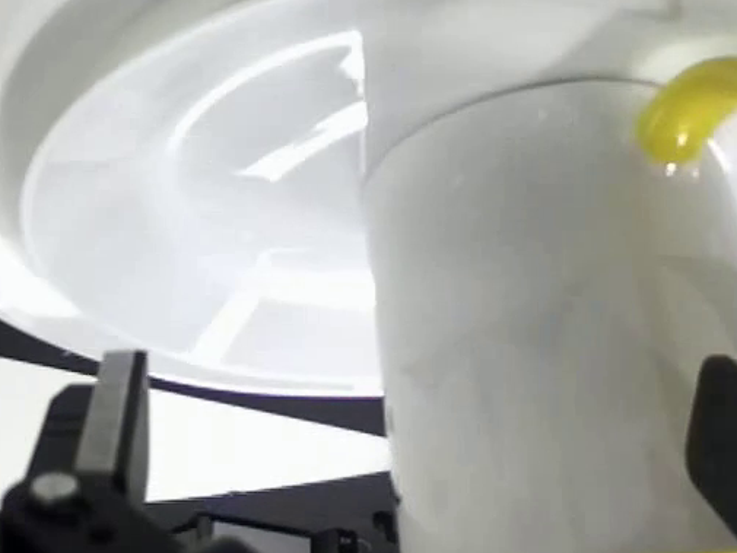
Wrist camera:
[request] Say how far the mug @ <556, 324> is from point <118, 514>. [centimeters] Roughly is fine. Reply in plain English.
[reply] Measured point to point, the mug @ <556, 324> and point <118, 514> are 11 cm apart.
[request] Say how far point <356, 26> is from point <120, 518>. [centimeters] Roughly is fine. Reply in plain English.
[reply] Measured point to point, point <356, 26> and point <120, 518> are 11 cm apart.
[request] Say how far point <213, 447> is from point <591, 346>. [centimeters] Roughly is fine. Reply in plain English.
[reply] Measured point to point, point <213, 447> and point <591, 346> are 32 cm apart.
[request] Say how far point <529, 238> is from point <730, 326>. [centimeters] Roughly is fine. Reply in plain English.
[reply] Measured point to point, point <529, 238> and point <730, 326> are 4 cm apart.
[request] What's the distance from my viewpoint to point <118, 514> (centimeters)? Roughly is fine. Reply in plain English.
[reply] Point <118, 514> lies at roughly 11 cm from the camera.
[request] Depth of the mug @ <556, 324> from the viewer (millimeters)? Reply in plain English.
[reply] Looking through the camera, the mug @ <556, 324> is about 191 mm away.
